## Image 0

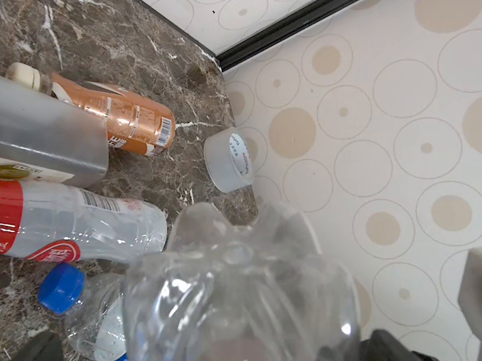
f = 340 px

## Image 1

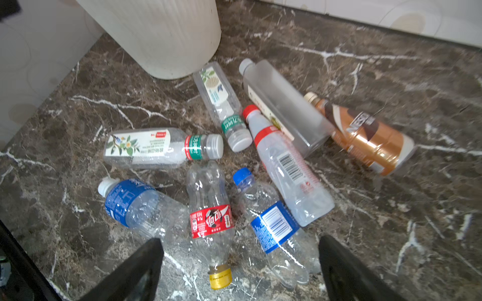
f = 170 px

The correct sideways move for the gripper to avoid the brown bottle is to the left.
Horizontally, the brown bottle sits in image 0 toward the left.
